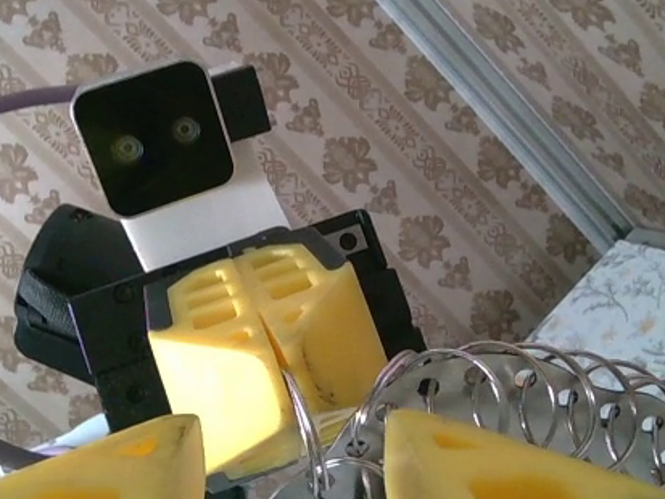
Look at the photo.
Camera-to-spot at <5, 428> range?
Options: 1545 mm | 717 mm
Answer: 717 mm
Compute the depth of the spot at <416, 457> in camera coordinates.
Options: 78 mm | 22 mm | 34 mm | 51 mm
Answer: 78 mm
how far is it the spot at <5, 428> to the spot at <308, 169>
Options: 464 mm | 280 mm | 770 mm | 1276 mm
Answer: 464 mm
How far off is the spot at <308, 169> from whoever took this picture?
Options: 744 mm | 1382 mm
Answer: 744 mm
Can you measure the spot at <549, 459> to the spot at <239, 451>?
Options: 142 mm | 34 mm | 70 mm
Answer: 70 mm
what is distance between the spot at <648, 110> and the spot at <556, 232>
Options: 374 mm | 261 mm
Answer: 261 mm
